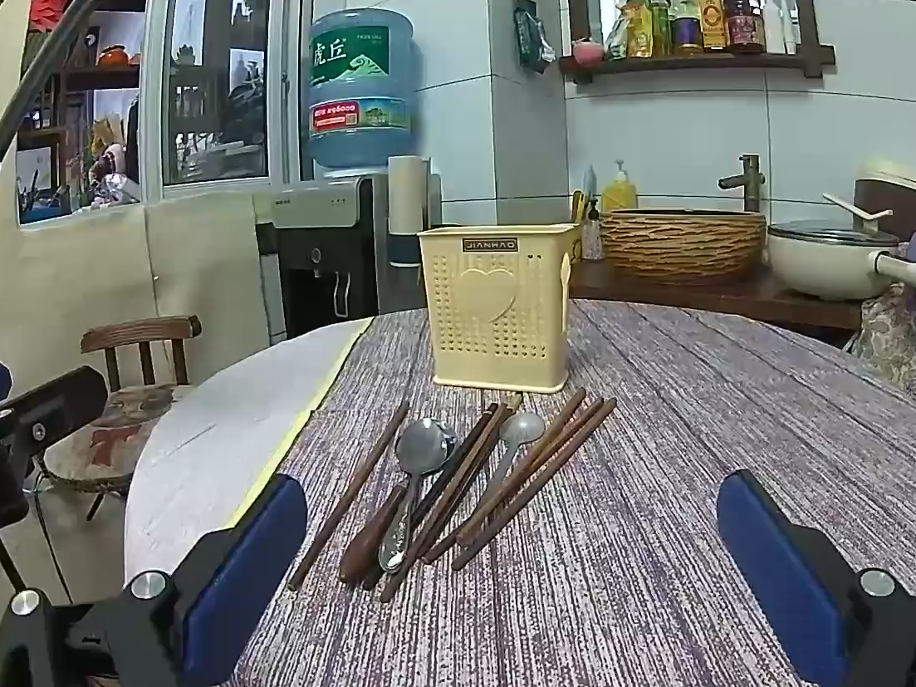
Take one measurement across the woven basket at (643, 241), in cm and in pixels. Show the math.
Real size ≈ 13.1 cm
Edges: (683, 210), (683, 277)
Size in pixels = 277 − 210 = 67 px
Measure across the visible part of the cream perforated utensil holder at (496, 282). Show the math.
Real size ≈ 13.4 cm
Edges: (428, 308), (565, 308)
Size in pixels = 565 − 428 = 137 px
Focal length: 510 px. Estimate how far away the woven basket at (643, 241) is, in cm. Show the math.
Depth = focal length × real size / size in pixels = 510 × 13.1 / 67 = 99.7 cm
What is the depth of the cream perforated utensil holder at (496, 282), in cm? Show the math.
Depth = focal length × real size / size in pixels = 510 × 13.4 / 137 = 49.9 cm
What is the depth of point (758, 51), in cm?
102.0
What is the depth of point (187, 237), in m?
0.974
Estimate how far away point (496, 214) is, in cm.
116.8
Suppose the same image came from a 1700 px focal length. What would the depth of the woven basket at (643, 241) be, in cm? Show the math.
Depth = focal length × real size / size in pixels = 1700 × 13.1 / 67 = 332.4 cm
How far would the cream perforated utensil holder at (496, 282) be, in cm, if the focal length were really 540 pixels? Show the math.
Depth = focal length × real size / size in pixels = 540 × 13.4 / 137 = 52.8 cm
